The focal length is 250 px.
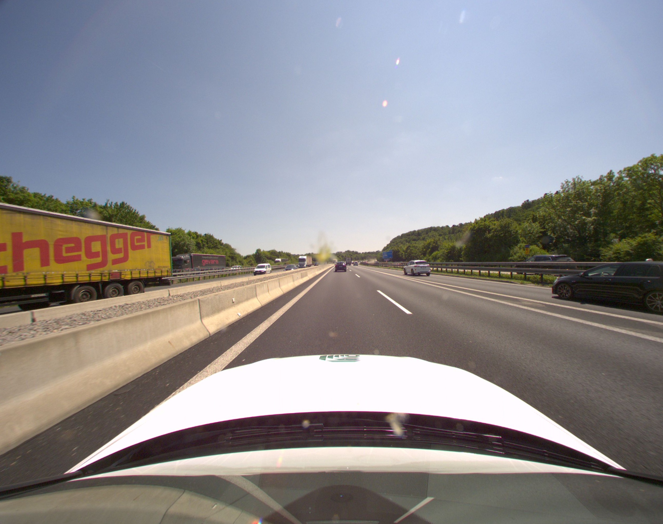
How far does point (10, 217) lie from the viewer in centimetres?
860

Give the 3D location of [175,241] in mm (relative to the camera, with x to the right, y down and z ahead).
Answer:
(-11204, -1327, 17330)

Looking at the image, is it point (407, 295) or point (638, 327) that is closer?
point (638, 327)

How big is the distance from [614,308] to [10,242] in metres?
19.9

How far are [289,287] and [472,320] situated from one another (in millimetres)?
9748

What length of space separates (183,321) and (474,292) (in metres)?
11.8

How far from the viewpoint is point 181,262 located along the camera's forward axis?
1778 centimetres

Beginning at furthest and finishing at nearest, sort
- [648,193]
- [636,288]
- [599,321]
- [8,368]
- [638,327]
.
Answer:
[648,193], [636,288], [599,321], [638,327], [8,368]

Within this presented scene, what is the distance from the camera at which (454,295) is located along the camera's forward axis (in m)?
11.3

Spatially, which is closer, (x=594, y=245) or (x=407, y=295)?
(x=407, y=295)

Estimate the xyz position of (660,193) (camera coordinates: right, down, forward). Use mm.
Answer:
(57800, -11867, 44279)

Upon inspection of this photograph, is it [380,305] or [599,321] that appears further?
[380,305]

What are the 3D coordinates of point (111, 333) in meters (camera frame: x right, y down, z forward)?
(-2.93, 0.93, 3.24)

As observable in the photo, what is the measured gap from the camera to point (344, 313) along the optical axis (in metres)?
7.44

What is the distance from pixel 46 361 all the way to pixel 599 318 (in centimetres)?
1037

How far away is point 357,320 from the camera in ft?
21.1

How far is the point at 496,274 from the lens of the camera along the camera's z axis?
71.4 feet

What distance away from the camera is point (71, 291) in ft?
36.1

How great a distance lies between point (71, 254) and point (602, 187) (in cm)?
6616

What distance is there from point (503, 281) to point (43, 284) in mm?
24716

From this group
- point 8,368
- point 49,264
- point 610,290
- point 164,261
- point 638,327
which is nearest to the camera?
point 8,368

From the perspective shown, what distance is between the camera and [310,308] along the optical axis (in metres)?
8.37

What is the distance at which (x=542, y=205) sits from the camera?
170 ft
